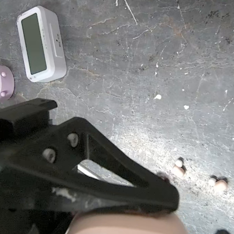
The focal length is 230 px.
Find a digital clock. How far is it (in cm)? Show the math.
Pixel: (41, 44)
Edges: (20, 48), (61, 40)
Span in pixels = sqrt((61 - 20)**2 + (48 - 40)**2) = 42 px
Actual span ~ 8.7 cm
Distance from the camera = focal length * actual span / span in pixels = 230 * 8.7 / 42 = 47.6 cm
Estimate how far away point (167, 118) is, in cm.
40.1
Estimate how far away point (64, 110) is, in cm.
50.8
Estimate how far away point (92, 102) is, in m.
0.471
